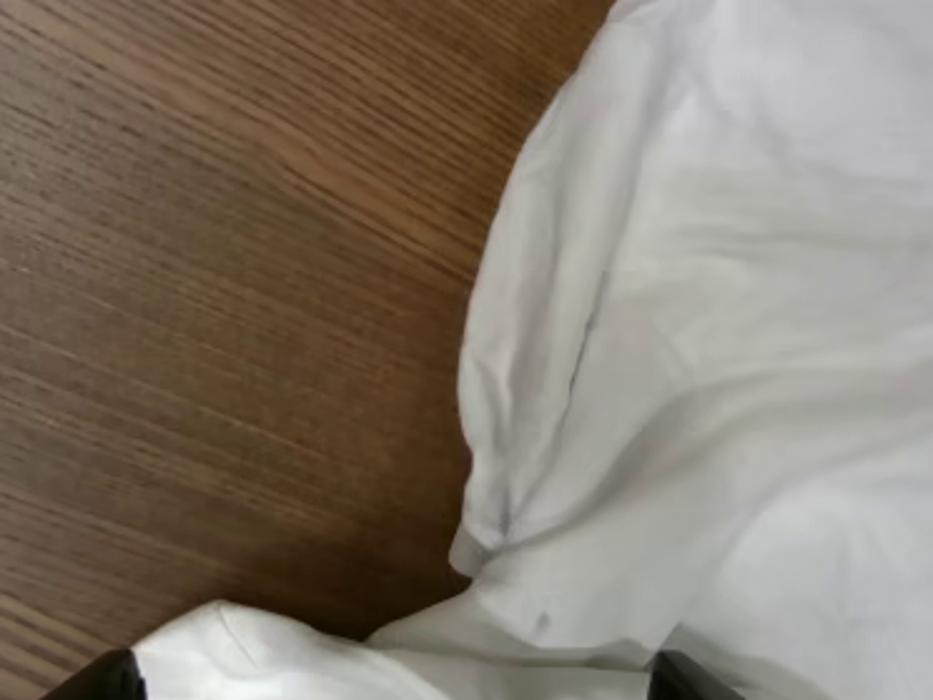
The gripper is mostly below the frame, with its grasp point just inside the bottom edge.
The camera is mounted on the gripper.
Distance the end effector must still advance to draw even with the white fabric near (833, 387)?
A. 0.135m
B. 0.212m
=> A
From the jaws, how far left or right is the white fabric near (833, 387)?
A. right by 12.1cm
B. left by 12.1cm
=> A
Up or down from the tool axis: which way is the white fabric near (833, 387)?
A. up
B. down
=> B
